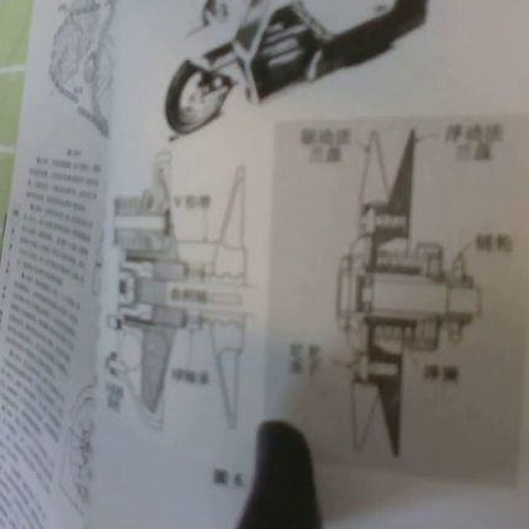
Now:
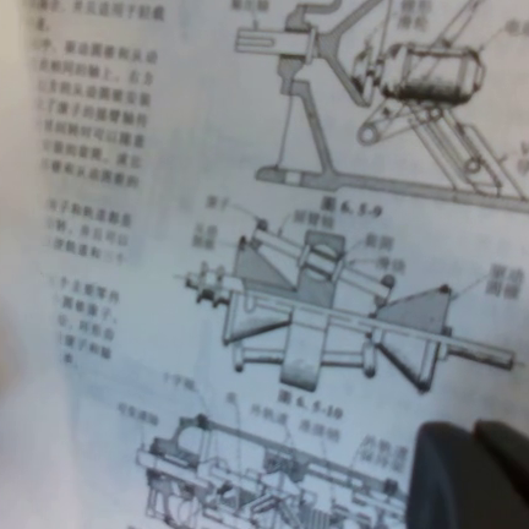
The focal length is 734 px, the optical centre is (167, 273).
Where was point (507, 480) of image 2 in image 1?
on the gripper
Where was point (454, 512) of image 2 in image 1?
on the gripper
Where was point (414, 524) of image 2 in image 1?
on the gripper
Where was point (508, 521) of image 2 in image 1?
on the gripper
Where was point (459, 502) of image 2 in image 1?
on the gripper
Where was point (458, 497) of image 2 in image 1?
on the gripper
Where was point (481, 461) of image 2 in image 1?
on the gripper
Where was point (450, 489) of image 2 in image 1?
on the gripper
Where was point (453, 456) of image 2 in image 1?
on the gripper
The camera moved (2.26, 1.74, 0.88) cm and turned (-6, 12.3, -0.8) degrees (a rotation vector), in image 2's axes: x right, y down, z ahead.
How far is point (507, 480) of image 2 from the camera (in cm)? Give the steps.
Same point in image 1: it moves with the camera, so can't triangulate
Depth by eye ≈ 9.6 cm
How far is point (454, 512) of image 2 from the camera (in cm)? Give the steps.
Same point in image 1: it moves with the camera, so can't triangulate
Depth by eye ≈ 8.9 cm
